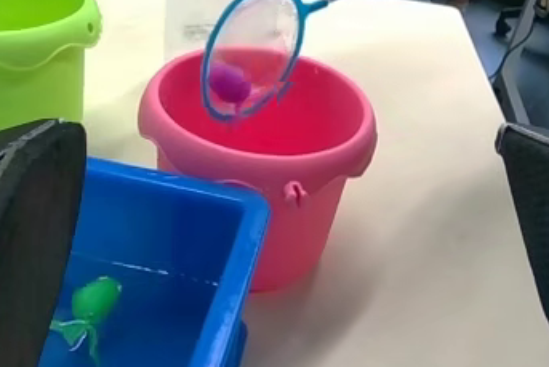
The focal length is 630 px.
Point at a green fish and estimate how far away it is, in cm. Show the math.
Position in the image: (93, 300)
Edge pixels: (73, 350), (94, 281)
Size in pixels = sqrt((94 - 73)^2 + (350 - 281)^2) = 72 px
Actual size: about 2.9 cm
Depth = focal length * actual size / size in pixels = 630 * 2.9 / 72 = 25.4 cm
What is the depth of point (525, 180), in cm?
9.3
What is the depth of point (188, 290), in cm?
30.0
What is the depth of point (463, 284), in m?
0.352
